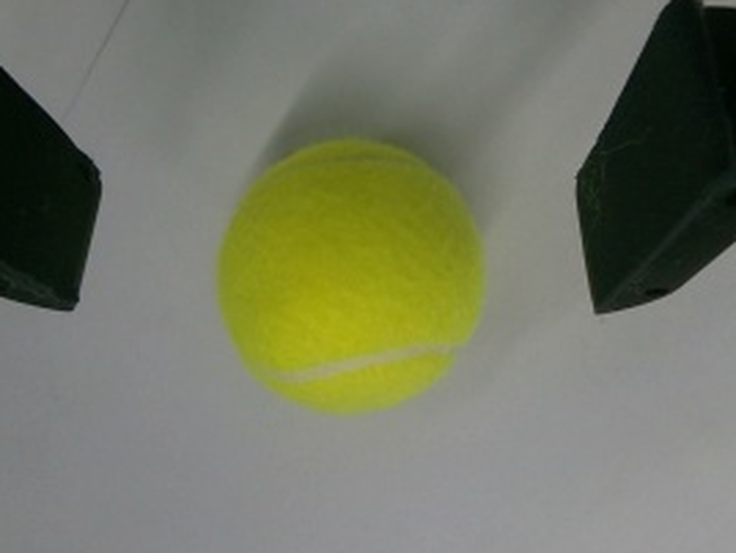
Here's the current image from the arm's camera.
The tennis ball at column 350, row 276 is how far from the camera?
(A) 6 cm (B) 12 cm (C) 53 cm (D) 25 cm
(B) 12 cm

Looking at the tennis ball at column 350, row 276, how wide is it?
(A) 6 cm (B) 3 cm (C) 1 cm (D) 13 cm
(A) 6 cm

